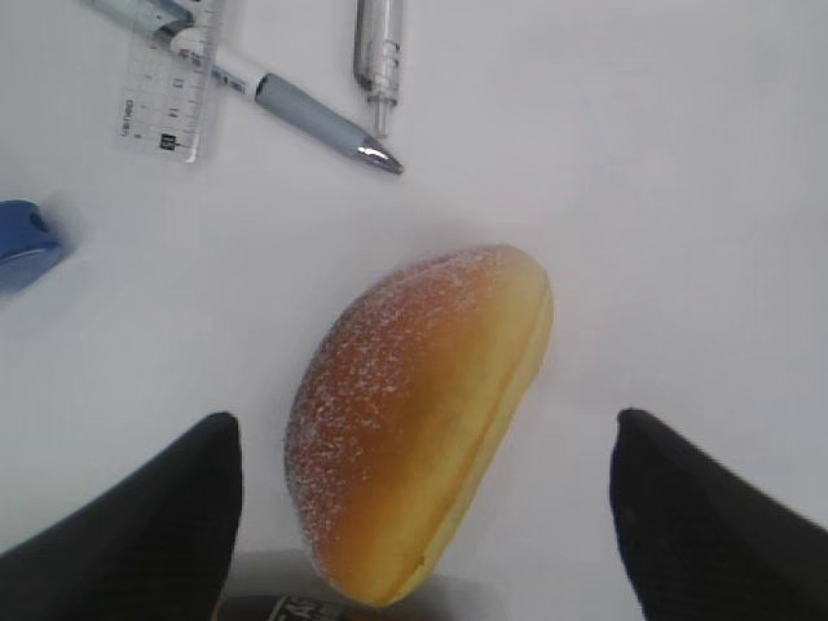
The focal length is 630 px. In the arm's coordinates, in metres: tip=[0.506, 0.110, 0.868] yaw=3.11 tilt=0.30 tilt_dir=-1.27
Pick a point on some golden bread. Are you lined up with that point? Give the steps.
Golden bread: at (415, 413)
Spot straight below the gripper: (442, 393)
Gap right in the image ~ -0.007 m
Gap up in the image ~ -0.005 m
Image right, in the arm's axes = (cos(yaw), sin(yaw)) = (cos(3.11), sin(3.11)) = (-1.000, 0.032)
Image up, in the arm's axes = (-sin(yaw), cos(yaw)) = (-0.032, -1.000)
Move = gap right * image right + gap up * image up = -0.007 * (-1.000, 0.032) + (-0.005) * (-0.032, -1.000) = (0.007, 0.005) m
New position = tip + move = (0.506, 0.110) + (0.007, 0.005) = (0.513, 0.115) m
Length of the move = sqrt(0.007**2 + 0.005**2) = 0.009 m
Lined up (within 0.02 m)? 0.009 < 0.02, so yes
